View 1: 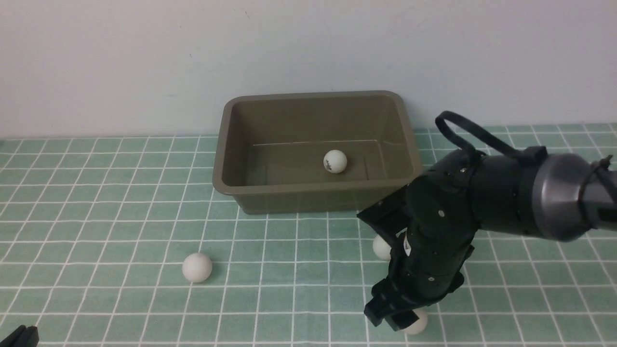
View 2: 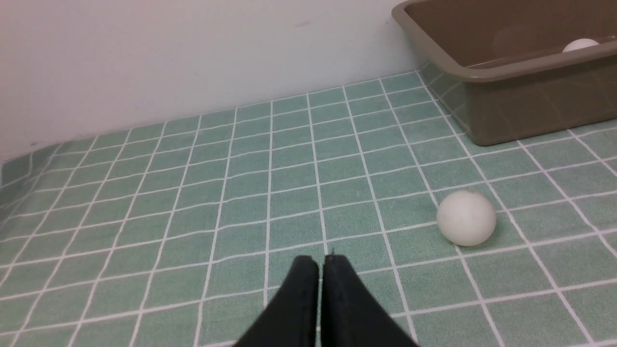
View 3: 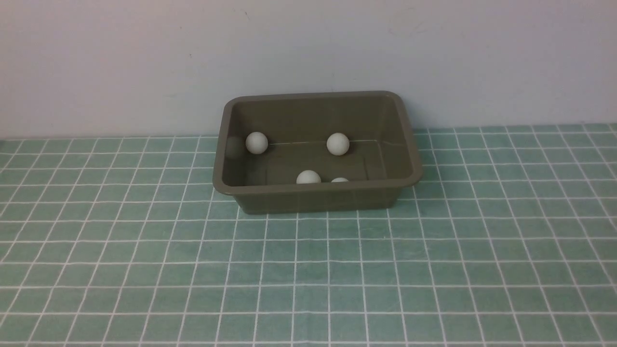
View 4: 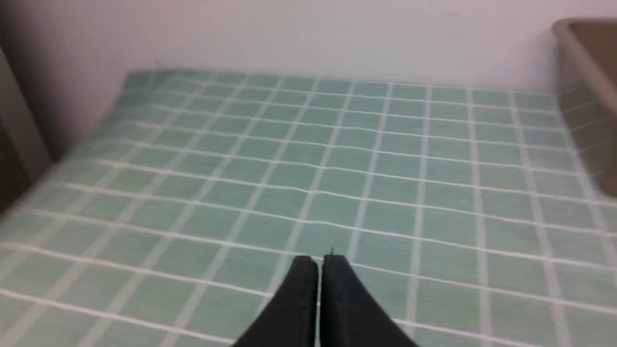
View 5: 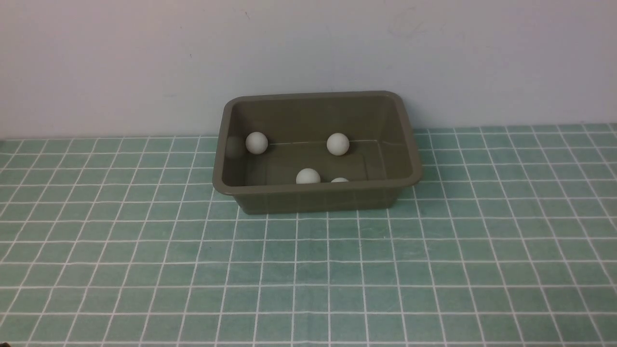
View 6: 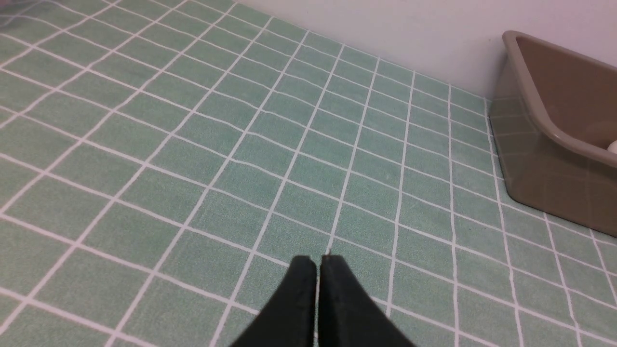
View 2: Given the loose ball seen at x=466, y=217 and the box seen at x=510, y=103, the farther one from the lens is the box.
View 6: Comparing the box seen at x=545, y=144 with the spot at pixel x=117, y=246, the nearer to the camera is the spot at pixel x=117, y=246.
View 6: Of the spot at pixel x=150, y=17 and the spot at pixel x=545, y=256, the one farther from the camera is the spot at pixel x=150, y=17.
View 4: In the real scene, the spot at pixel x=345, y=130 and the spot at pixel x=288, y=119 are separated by 0.061m, point to point.
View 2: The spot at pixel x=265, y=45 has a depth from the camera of 0.520m.
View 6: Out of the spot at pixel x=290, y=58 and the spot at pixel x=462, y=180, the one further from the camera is the spot at pixel x=290, y=58.
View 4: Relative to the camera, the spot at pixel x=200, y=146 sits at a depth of 0.405m.
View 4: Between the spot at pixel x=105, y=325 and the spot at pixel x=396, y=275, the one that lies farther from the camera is the spot at pixel x=396, y=275.
